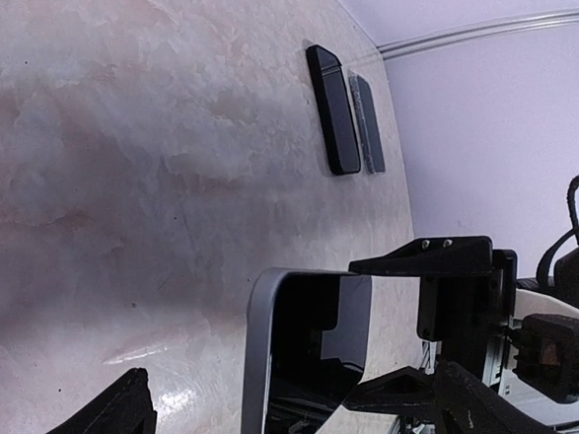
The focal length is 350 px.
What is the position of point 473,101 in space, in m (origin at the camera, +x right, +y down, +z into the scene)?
(0.430, -0.270, 0.705)

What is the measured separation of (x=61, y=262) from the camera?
122mm

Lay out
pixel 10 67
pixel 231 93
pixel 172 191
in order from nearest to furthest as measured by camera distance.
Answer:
pixel 10 67
pixel 172 191
pixel 231 93

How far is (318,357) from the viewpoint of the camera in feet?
0.423

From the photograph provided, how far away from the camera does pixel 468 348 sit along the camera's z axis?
0.613 feet

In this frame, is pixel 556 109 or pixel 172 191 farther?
pixel 556 109

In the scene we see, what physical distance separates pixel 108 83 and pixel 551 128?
0.836 metres

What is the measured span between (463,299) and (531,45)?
77.1 centimetres

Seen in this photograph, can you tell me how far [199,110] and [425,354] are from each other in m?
0.777

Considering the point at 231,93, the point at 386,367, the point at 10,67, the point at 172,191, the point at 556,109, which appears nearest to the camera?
the point at 10,67

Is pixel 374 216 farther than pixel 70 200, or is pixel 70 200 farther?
pixel 374 216

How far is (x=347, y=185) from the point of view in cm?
40.7

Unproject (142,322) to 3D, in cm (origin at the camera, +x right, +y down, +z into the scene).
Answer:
(-7.1, 5.1, 15.3)

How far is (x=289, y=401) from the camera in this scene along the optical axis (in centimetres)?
10.4

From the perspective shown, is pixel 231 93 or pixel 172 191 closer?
pixel 172 191

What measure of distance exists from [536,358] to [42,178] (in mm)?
234

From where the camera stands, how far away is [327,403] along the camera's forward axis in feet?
0.469

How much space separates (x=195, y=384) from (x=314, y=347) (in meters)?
0.090

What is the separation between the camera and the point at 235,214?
225 millimetres

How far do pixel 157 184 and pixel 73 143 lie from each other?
51mm

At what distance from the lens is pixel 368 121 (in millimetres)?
488

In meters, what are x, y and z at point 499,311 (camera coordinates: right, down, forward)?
(0.124, 0.056, 0.175)

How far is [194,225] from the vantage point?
19.2 cm
